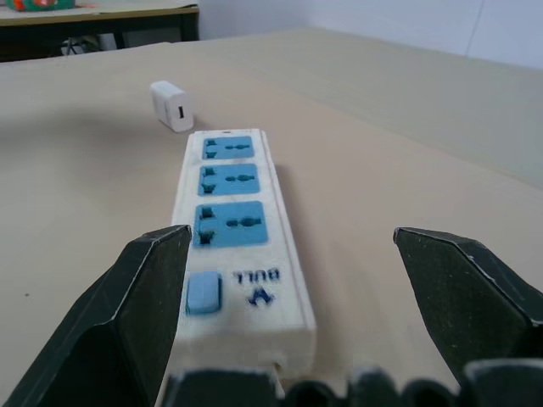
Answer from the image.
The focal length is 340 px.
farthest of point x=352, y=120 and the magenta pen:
No magenta pen visible.
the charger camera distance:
31.2cm.
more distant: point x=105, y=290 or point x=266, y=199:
Point x=266, y=199.
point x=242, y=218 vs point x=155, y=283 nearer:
Point x=155, y=283.
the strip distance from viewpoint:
17.2cm.
